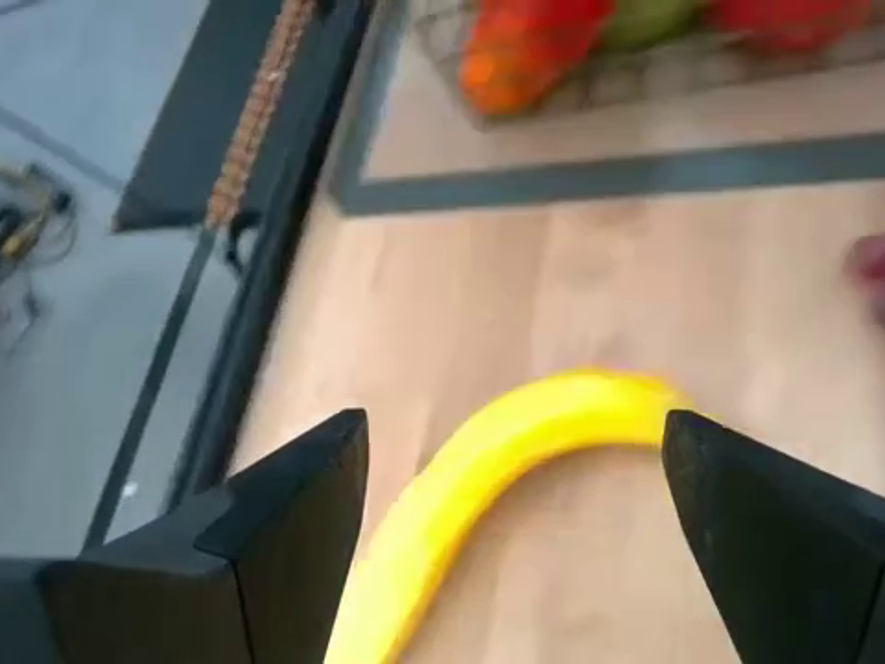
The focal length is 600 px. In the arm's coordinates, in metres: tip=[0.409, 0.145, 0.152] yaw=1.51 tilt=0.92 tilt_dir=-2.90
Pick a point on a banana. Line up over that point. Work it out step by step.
Banana: at (495, 484)
Where the gripper would land: (628, 566)
Error right in the image ≈ -0.045 m
Error up in the image ≈ 0.030 m
Image right, in the arm's axes = (cos(yaw), sin(yaw)) = (cos(1.51), sin(1.51)) = (0.061, 0.998)
Image up, in the arm's axes = (-sin(yaw), cos(yaw)) = (-0.998, 0.061)
Move = error right * image right + error up * image up = -0.045 * (0.061, 0.998) + 0.030 * (-0.998, 0.061) = (-0.033, -0.043) m
Target = tip + move = (0.409, 0.145) + (-0.033, -0.043) = (0.376, 0.102) m
Length of the move = sqrt((-0.033)^2 + (-0.043)^2) = 0.054 m
Lined up to begin with (within 0.02 m)? 0.054 >= 0.02, so no
